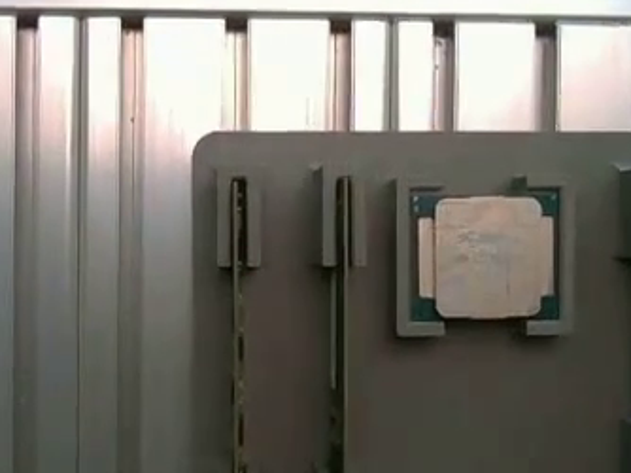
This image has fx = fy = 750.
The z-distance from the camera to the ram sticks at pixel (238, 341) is 27 cm.
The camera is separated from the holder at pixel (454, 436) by 29 cm.
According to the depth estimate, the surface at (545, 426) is 29 cm from the camera.
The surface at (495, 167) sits 29 cm from the camera.
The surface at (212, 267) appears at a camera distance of 28 cm.
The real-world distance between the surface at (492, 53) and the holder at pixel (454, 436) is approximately 15 cm.
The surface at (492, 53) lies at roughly 30 cm from the camera.
